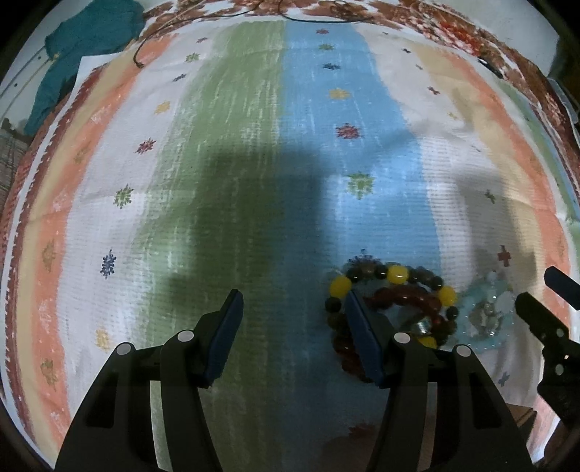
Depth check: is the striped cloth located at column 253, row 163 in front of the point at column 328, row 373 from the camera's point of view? no
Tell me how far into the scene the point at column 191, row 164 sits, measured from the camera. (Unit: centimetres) 15.7 centimetres
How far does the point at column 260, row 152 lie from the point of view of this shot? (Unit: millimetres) 161 millimetres
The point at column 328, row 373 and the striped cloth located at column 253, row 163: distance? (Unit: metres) 0.152 metres
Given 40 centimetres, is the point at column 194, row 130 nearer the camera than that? yes
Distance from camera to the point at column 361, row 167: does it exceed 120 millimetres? yes
